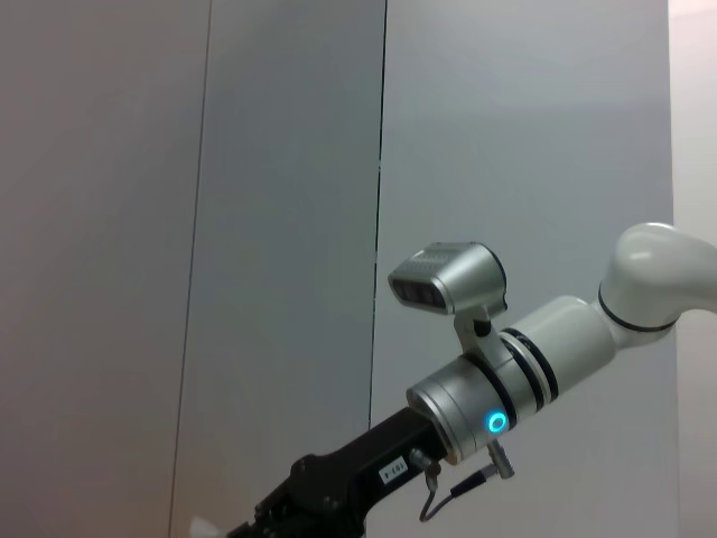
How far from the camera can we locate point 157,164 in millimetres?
611

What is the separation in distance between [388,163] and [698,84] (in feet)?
5.031

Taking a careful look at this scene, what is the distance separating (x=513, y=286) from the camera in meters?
0.924

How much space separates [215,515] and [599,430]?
480mm

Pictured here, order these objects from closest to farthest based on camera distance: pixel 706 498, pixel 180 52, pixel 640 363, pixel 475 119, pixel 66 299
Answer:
1. pixel 66 299
2. pixel 180 52
3. pixel 640 363
4. pixel 475 119
5. pixel 706 498

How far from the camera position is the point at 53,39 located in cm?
51.9

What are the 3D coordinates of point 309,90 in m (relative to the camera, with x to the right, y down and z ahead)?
(-0.052, -0.227, 0.855)

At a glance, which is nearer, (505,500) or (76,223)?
(76,223)

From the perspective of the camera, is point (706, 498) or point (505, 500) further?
point (706, 498)

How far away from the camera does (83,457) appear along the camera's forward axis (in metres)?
0.533

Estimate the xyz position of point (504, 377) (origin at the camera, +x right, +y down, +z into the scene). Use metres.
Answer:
(0.116, 0.079, 0.516)

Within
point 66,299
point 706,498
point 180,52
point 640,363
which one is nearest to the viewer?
point 66,299

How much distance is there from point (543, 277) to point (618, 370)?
14.9cm

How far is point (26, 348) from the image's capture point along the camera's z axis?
1.611 feet

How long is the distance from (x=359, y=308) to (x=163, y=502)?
42.1cm

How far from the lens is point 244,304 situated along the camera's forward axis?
2.360 feet

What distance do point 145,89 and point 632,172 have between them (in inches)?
24.10

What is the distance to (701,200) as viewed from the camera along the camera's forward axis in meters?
2.061

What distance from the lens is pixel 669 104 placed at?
88.8cm

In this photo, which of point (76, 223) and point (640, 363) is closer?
point (76, 223)

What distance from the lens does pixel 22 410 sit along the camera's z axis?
0.488m

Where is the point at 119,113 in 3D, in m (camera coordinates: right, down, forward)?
(-0.193, -0.132, 0.574)

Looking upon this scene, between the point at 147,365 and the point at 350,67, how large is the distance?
0.541 metres
